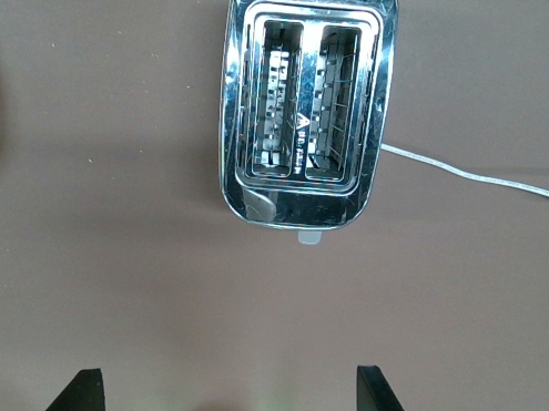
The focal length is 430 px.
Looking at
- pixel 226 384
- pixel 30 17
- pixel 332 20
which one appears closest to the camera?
pixel 332 20

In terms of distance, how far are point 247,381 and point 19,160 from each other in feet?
1.585

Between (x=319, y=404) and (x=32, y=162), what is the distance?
1.912 ft

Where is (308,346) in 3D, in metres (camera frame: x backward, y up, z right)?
(-0.673, -0.223, 0.054)

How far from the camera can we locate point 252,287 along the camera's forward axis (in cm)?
64.4

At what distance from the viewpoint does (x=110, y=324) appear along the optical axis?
65.9cm

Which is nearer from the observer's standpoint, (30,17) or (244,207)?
(244,207)

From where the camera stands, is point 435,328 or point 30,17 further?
point 435,328

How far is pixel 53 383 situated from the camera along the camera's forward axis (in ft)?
2.257

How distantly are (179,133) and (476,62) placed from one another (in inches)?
15.67

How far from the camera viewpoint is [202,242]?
62.3cm

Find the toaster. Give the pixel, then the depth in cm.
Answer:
(308, 91), 39.6 cm

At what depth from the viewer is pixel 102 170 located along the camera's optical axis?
59.3 cm

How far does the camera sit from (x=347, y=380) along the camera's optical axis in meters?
0.691

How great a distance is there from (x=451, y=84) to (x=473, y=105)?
4.1 centimetres

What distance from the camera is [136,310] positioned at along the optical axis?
0.653m

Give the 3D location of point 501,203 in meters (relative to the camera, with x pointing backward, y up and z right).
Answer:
(-0.612, 0.003, 0.319)

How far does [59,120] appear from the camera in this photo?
575 millimetres
